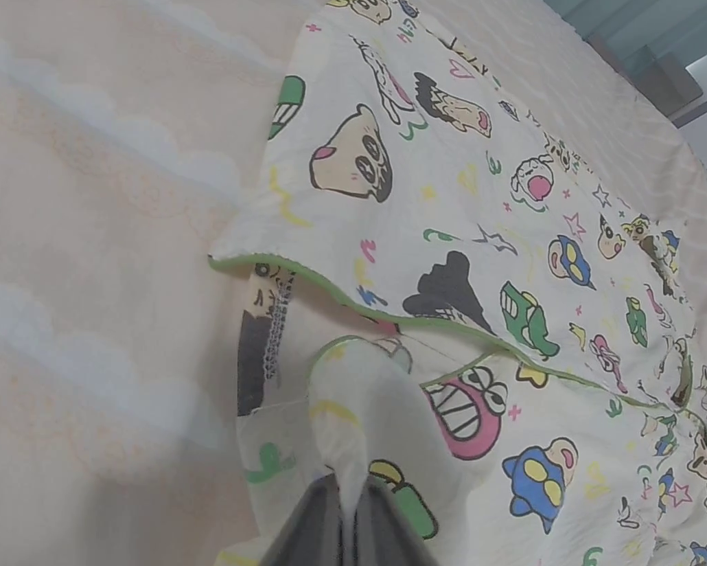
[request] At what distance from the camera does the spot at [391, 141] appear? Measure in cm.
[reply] It's roughly 15.6cm from the lens.
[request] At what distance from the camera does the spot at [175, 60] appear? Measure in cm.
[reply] It's roughly 13.1cm from the lens.
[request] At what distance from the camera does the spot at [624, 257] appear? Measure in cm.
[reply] It's roughly 28.7cm from the lens.
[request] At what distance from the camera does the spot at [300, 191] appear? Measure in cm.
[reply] It's roughly 12.2cm from the lens.
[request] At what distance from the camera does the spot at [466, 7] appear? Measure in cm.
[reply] It's roughly 34.7cm from the lens.
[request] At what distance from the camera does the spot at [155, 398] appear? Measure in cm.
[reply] It's roughly 8.9cm from the lens.
